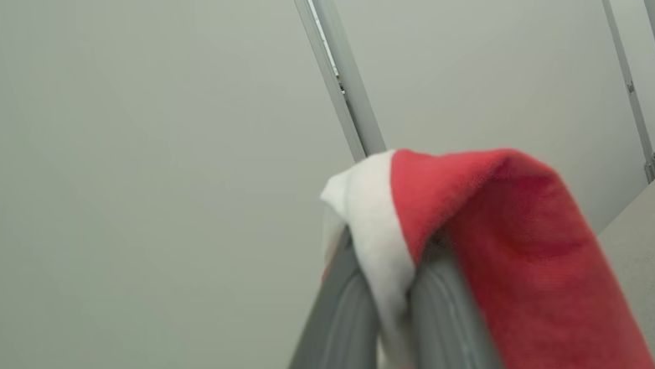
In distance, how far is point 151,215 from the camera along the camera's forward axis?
0.614 meters

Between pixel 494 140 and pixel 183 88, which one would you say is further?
pixel 494 140

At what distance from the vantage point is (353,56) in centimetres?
72.8

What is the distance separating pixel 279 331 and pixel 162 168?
1.008 ft

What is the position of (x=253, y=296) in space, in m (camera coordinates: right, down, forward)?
(-0.110, 0.171, 0.673)

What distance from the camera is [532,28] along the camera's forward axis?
898 mm

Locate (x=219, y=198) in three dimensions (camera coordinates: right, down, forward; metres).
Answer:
(-0.156, 0.019, 0.653)

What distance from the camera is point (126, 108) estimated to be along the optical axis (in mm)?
601

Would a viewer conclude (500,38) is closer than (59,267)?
No

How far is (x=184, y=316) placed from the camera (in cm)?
63.2

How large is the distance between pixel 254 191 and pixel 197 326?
207mm

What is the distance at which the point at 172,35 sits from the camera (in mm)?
623

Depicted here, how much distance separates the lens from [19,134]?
1.816 ft

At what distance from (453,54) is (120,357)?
75.8 centimetres

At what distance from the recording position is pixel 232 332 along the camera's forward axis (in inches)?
25.97

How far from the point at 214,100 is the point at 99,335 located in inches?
13.66

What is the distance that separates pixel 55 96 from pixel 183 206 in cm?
20.9

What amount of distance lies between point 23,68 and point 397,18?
57.2 centimetres

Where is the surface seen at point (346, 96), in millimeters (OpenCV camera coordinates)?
(35, -161, 748)

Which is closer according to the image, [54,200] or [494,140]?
[54,200]

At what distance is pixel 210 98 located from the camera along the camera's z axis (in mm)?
647
